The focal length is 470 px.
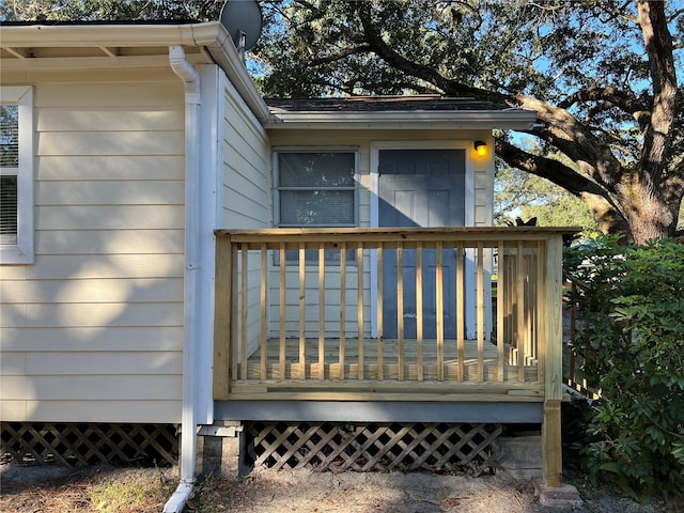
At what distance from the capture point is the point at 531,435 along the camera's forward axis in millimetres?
3016

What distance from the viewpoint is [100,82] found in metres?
3.00

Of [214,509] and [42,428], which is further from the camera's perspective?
[42,428]

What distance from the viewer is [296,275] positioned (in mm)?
4598

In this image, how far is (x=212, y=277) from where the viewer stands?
2906mm

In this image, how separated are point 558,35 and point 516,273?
31.2ft

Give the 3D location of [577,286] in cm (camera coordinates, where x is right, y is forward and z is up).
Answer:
(164, 328, -21)

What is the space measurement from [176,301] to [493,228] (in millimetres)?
1987

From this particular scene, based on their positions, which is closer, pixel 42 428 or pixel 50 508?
pixel 50 508

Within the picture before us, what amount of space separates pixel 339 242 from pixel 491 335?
2.49 m

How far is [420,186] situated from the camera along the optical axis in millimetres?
4578

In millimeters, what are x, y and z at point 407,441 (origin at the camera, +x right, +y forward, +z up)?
(487, 3496, -1373)

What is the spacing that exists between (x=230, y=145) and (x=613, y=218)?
26.8ft

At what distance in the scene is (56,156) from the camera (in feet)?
9.83

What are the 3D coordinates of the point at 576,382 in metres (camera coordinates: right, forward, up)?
(1.79, 3.61, -0.96)

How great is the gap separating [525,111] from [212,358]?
3287 mm

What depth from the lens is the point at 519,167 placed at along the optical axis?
32.1 ft

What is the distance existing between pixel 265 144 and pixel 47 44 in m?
2.03

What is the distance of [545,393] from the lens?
286cm

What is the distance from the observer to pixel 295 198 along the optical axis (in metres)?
4.65
